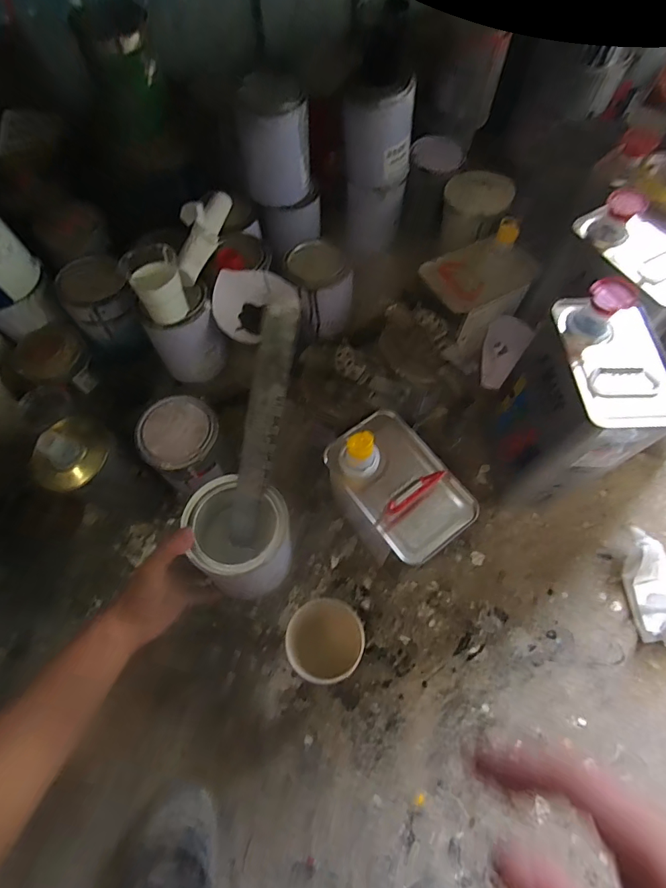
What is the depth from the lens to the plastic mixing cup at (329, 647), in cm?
53.9
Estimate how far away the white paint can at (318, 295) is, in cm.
67.8
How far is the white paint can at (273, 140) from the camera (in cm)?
64.3
